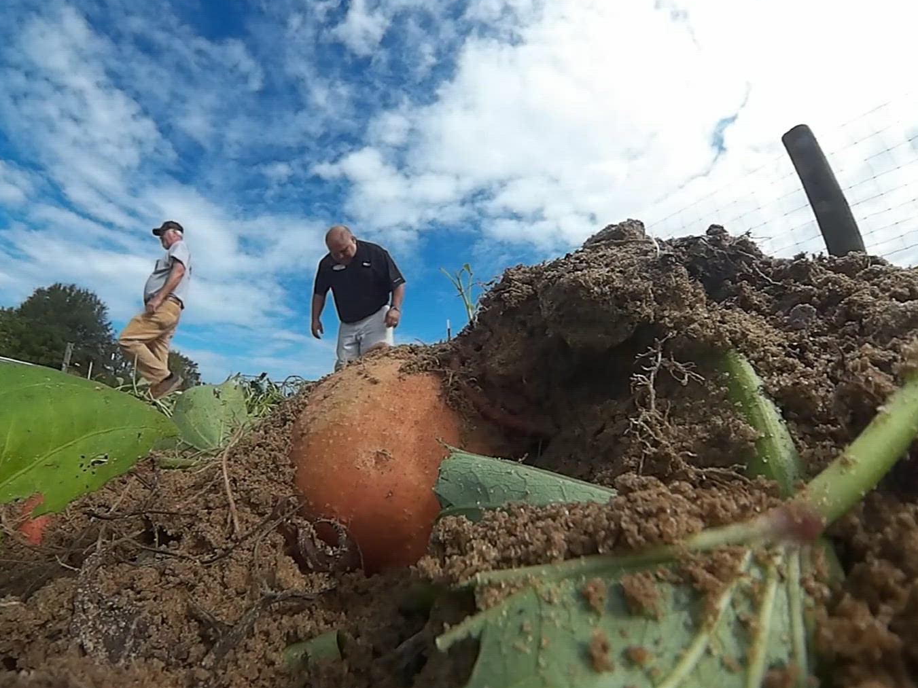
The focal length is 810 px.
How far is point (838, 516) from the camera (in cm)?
20.3
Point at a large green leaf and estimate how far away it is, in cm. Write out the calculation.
Position in the image: (505, 485)
Endpoints: (435, 482), (615, 492)
Span in pixels = sqrt((615 - 435)**2 + (492 - 482)**2) = 180 px
Real span ~ 6.1 cm
Depth = focal length * real span / span in pixels = 810 * 6.1 / 180 = 27.4 cm
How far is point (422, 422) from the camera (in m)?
0.403
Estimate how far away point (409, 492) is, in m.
0.380
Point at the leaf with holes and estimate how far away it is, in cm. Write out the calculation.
Position in the image: (637, 637)
Endpoints: (442, 650), (804, 621)
Span in pixels = sqrt((804 - 442)**2 + (650 - 621)**2) = 363 px
Real span ~ 8.4 cm
Depth = focal length * real span / span in pixels = 810 * 8.4 / 363 = 18.7 cm
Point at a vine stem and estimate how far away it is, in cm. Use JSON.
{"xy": [824, 485], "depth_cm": 20.6}
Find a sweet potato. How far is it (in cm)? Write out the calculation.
Position in the image: (374, 457)
Endpoints: (374, 355), (374, 572)
Span in pixels = 572 - 355 = 217 px
Real span ~ 10.5 cm
Depth = focal length * real span / span in pixels = 810 * 10.5 / 217 = 39.2 cm
